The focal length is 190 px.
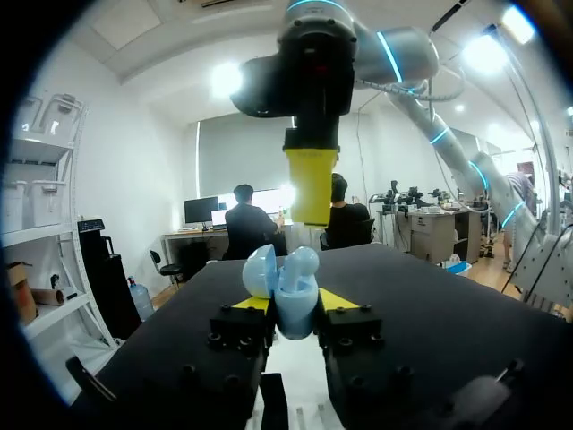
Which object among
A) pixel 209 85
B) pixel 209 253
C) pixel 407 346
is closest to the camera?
pixel 407 346

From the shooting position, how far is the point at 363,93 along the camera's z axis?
87.18 inches

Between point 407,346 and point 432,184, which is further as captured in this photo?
point 432,184

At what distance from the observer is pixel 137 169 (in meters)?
1.560

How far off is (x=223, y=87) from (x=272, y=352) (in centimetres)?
254.1

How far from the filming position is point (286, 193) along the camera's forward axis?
8.181ft

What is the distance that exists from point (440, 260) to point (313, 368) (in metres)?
1.815

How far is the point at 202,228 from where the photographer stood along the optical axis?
2140mm

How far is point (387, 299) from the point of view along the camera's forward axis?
0.958ft

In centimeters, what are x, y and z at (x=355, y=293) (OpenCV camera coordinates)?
(12.2, 14.8, 34.3)

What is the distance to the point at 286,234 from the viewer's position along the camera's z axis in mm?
2616

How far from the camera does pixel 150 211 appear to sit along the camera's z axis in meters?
1.815

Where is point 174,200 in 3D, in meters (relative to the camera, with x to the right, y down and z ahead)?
(-1.750, -0.275, 2.321)

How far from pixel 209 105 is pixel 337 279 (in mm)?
2775

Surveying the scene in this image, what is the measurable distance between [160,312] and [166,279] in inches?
89.47

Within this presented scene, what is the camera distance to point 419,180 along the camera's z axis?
2.712m

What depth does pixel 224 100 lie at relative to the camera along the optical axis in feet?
6.905

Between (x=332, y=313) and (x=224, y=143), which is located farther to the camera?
(x=224, y=143)

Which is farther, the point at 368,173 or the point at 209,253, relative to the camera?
the point at 368,173

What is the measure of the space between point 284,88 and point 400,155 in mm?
3282

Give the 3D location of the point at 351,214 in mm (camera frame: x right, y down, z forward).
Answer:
(466, -38, 1510)

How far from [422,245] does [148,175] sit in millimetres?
3183

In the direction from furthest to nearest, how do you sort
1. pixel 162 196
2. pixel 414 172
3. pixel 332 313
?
pixel 414 172, pixel 162 196, pixel 332 313
